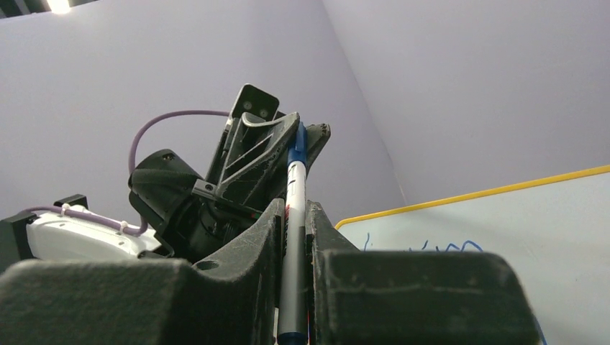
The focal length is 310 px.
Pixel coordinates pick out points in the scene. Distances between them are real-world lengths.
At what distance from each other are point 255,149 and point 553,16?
554 mm

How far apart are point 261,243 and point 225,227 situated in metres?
0.180

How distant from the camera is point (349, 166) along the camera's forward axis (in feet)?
3.118

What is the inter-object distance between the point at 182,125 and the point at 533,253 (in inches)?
29.21

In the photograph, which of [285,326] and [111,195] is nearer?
[285,326]

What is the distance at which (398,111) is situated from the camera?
0.876m

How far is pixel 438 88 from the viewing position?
72.7 centimetres

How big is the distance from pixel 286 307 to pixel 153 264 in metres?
0.068

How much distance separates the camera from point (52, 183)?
2.216 feet

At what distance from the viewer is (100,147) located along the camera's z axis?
2.349 feet

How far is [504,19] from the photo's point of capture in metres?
0.548

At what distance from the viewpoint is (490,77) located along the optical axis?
0.614m

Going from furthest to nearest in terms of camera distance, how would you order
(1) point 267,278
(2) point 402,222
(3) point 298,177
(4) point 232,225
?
(2) point 402,222
(4) point 232,225
(3) point 298,177
(1) point 267,278

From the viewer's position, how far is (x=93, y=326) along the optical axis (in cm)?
3.1

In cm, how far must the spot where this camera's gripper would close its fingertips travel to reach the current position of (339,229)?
29.5

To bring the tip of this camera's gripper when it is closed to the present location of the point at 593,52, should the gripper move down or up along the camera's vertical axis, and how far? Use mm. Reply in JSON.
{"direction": "up", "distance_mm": 199}

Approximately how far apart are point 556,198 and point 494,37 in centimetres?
41.2

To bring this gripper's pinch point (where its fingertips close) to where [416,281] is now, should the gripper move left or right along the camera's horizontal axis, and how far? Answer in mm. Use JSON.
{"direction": "right", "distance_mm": 17}

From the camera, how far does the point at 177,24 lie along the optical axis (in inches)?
31.32

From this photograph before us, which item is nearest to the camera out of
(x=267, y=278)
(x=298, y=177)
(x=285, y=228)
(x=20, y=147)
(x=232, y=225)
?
(x=267, y=278)

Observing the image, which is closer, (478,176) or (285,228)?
(285,228)

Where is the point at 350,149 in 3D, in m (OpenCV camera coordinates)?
(0.121, -0.067, 0.956)

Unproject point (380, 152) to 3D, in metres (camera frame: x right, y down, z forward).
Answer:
(0.224, -0.061, 1.004)

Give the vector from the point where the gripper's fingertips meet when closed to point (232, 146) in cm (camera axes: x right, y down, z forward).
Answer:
(-5.7, -3.8, 9.9)

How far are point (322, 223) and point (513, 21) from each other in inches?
24.30

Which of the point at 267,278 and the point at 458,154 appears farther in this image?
the point at 458,154

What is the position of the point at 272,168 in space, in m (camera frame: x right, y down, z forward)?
(-0.024, -0.002, 0.199)
